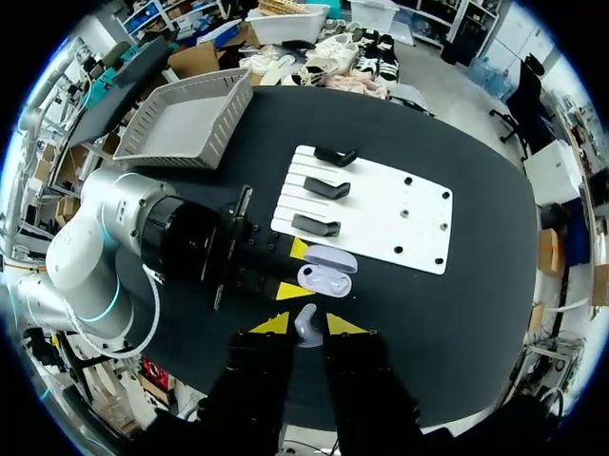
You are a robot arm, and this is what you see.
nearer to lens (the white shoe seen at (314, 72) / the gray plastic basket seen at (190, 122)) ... the gray plastic basket
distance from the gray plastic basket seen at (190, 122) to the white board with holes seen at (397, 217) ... 50.9 cm
